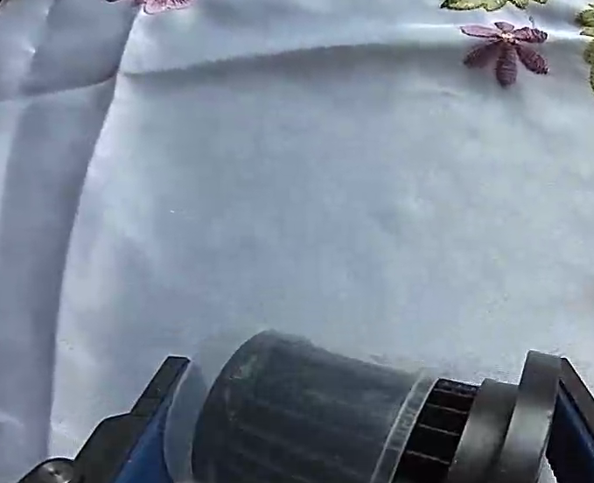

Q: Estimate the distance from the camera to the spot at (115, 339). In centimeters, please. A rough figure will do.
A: About 14 cm from the camera.
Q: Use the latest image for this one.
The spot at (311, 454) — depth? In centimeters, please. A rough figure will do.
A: I'd say 8 cm.
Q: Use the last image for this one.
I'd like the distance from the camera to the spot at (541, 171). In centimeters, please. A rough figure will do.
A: Estimated at 14 cm.
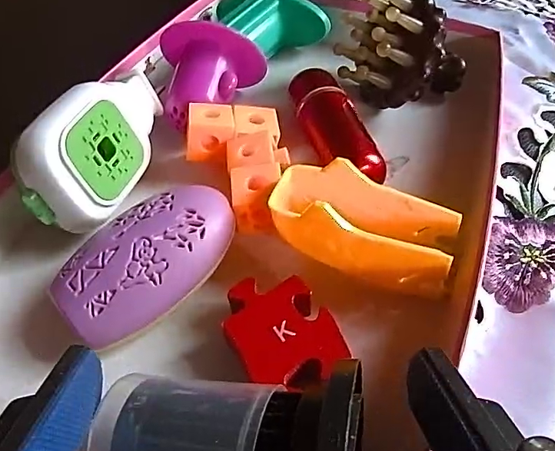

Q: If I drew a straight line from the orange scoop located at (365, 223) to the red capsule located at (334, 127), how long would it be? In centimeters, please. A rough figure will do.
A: Around 5 cm, point to point.
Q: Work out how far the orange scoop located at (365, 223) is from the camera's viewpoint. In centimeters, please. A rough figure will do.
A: Approximately 16 cm.
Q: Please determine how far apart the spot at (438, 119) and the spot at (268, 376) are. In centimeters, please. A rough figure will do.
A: Looks like 16 cm.
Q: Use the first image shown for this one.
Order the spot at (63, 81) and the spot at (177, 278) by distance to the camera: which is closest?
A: Should be the spot at (177, 278).
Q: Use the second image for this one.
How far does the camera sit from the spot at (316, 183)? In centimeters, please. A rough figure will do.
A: Depth: 17 cm.
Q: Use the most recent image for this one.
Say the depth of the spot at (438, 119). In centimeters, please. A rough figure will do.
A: Looks like 23 cm.
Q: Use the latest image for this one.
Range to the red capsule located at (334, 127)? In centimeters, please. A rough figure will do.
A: Roughly 20 cm from the viewpoint.
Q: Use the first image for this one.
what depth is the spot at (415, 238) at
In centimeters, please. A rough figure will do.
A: It's about 14 cm away.
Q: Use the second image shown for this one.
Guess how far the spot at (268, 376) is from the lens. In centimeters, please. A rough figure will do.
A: Roughly 14 cm.
